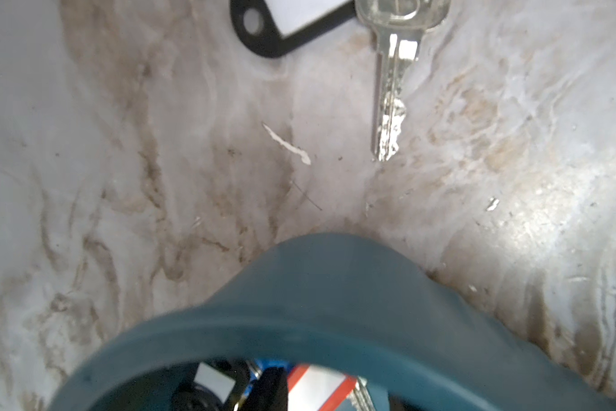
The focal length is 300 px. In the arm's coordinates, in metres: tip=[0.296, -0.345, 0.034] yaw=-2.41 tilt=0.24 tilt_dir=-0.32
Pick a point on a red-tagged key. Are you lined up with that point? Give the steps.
Red-tagged key: at (316, 395)
Where the gripper would land: (347, 334)
Error right in the picture ~ -0.011 m
Error up in the picture ~ -0.020 m
Picture right, in the arm's axes = (cos(yaw), sin(yaw)) = (cos(-2.41), sin(-2.41)) = (-0.744, -0.668)
Picture up, in the arm's axes = (-sin(yaw), cos(yaw)) = (0.668, -0.744)
Move = error right * picture right + error up * picture up = -0.011 * (-0.744, -0.668) + (-0.020) * (0.668, -0.744) = (-0.005, 0.022) m
Target = tip + move = (0.296, -0.345) + (-0.005, 0.022) = (0.291, -0.323) m
Length of the move = sqrt((-0.005)**2 + 0.022**2) = 0.023 m
Lined up (within 0.02 m)? 0.023 >= 0.02, so no
